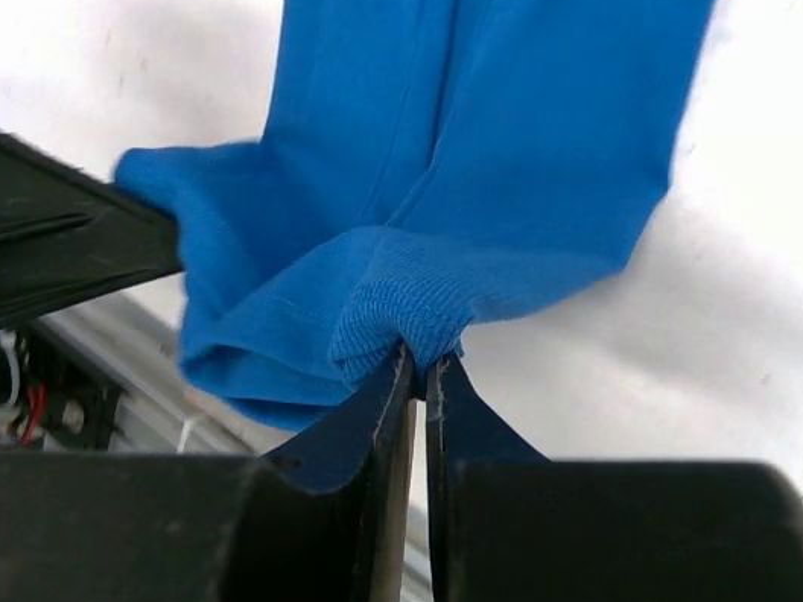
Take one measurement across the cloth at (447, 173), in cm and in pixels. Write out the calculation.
Real size ≈ 18.8 cm
Opposite edges: (116, 173), (668, 173)
Apparent size = 668 − 116 = 552 px
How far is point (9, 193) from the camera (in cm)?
16.9
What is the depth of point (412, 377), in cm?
11.9
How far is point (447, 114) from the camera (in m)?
0.247
